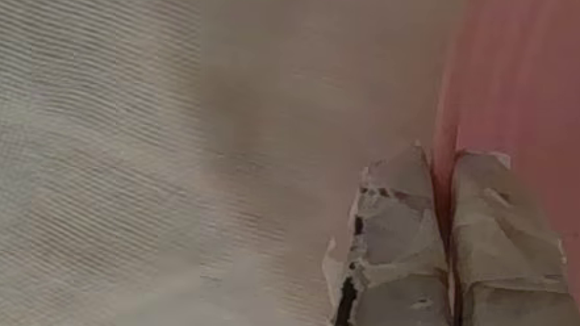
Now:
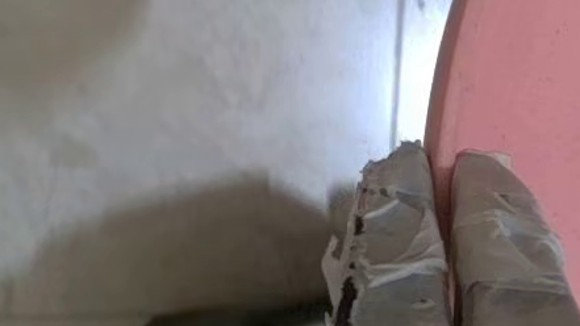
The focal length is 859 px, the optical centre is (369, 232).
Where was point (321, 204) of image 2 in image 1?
out of view
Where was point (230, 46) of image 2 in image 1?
out of view
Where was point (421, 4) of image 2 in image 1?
out of view
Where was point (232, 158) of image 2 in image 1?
out of view
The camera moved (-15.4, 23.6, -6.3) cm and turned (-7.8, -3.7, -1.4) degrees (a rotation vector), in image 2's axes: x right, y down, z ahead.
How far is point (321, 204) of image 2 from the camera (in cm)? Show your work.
Match in image 1: out of view, so can't triangulate
Estimated depth ≈ 70.7 cm
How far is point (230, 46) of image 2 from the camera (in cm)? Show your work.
Match in image 1: out of view, so can't triangulate
Estimated depth ≈ 65.8 cm
